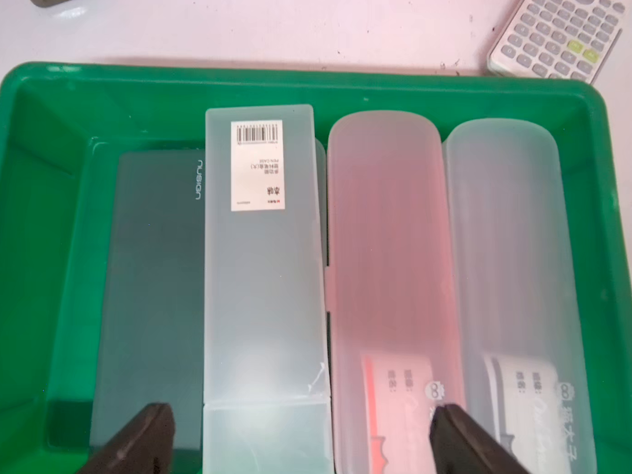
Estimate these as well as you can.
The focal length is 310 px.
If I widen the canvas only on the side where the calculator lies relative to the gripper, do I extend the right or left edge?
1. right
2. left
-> 1
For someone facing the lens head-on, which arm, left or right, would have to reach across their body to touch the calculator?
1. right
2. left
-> 1
